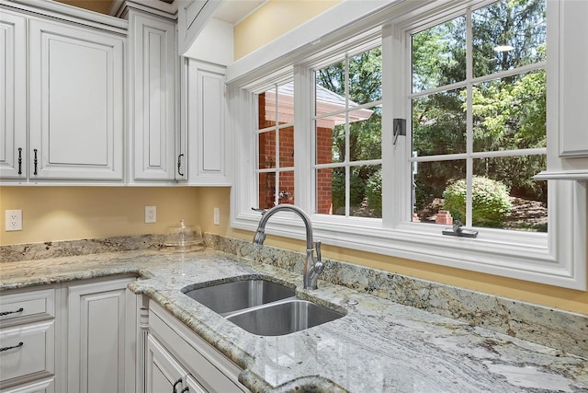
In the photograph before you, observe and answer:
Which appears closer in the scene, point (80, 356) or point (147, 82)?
point (80, 356)

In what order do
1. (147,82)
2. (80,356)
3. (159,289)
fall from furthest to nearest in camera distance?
(147,82) > (80,356) > (159,289)

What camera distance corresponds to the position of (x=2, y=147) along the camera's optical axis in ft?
6.11

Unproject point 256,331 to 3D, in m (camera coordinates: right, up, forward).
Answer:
(-0.15, -0.56, 1.48)

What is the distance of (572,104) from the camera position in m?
0.78

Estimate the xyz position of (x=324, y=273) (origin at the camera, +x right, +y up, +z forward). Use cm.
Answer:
(15, -37, 171)

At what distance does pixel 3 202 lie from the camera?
7.02ft

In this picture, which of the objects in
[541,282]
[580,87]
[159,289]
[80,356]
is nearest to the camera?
[580,87]

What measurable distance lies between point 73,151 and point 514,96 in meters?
2.19

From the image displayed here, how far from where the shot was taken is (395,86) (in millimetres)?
1501

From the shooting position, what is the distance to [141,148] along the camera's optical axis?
228cm

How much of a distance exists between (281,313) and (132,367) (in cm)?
109

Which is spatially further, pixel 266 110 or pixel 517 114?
pixel 266 110

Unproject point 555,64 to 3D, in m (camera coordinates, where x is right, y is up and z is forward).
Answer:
(0.60, 0.30, 0.82)

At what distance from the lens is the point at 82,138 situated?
6.91 ft

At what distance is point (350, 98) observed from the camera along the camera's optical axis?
181 centimetres

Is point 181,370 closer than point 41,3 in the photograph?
Yes

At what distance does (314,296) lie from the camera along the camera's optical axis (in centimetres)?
148

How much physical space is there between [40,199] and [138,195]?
0.59m

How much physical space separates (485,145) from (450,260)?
42 cm

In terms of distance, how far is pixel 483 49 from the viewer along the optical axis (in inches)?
50.9

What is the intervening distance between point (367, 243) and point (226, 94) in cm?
153

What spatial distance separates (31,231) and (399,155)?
2226 millimetres
